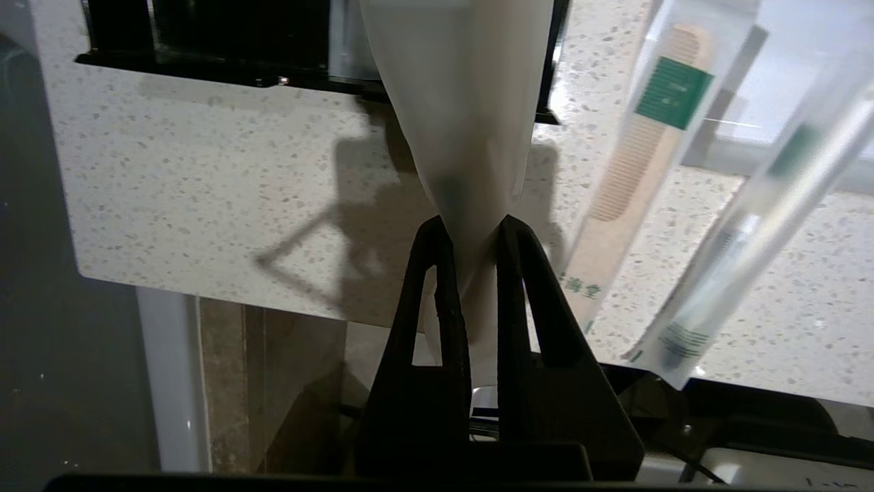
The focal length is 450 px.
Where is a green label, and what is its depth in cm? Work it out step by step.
Pixel: (678, 84)
Opposite edges: (648, 82), (697, 105)
Apparent span = sqrt((697 - 648)^2 + (105 - 82)^2) = 54 px
Physical span ≈ 2.8 cm
Distance = focal length * physical span / apparent span = 450 * 2.8 / 54 = 23.3 cm
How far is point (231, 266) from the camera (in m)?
0.282
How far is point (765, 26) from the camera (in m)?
0.211
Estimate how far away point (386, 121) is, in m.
0.241
